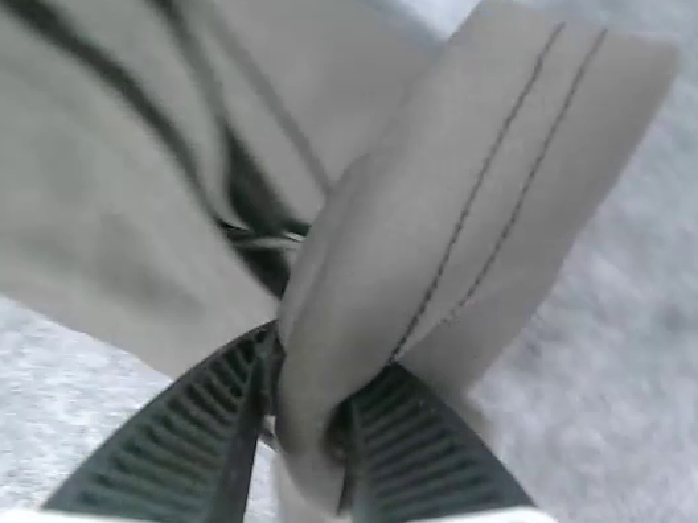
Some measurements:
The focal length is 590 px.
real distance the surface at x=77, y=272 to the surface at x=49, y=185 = 3 centimetres.
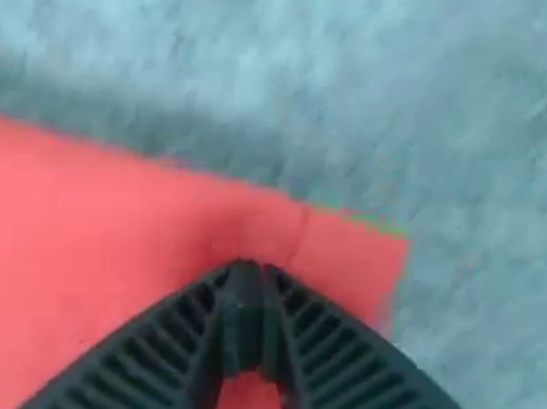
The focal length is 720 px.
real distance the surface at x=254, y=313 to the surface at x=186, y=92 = 5 centimetres.
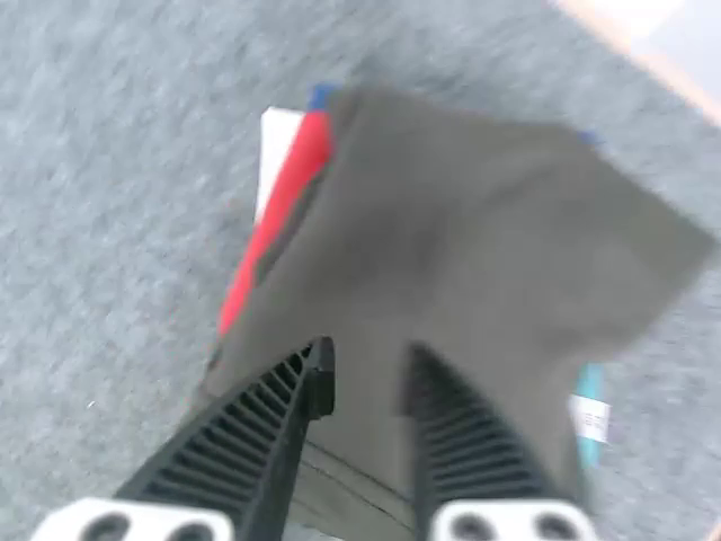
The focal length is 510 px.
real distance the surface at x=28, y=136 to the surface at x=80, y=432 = 16 centimetres.
